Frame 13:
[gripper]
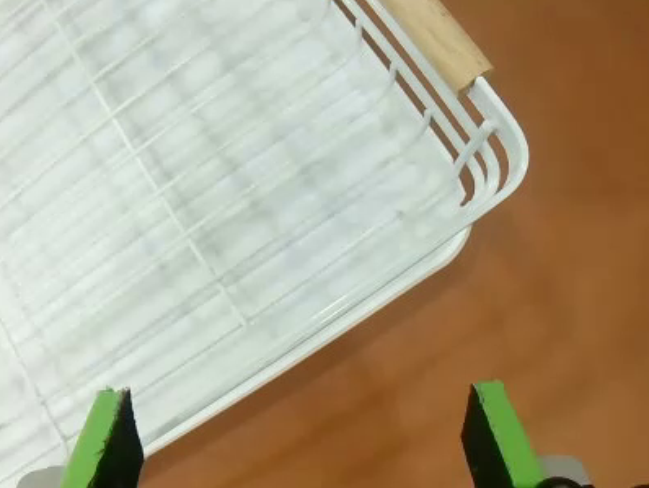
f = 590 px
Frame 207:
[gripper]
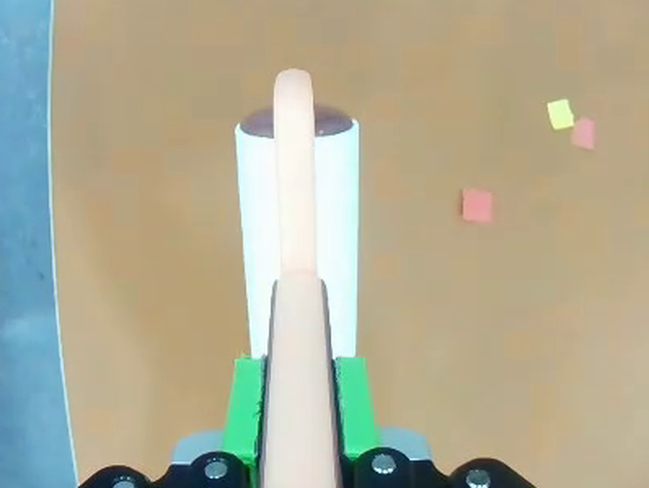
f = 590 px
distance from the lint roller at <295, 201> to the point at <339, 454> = 78 mm
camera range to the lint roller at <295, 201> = 170 mm
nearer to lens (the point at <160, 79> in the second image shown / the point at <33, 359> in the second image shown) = the point at <160, 79> in the second image shown
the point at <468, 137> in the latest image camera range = 404 mm
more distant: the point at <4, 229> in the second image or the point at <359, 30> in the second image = the point at <4, 229> in the second image
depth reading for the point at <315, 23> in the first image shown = 304 mm
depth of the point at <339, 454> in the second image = 118 mm
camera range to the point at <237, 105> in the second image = 386 mm
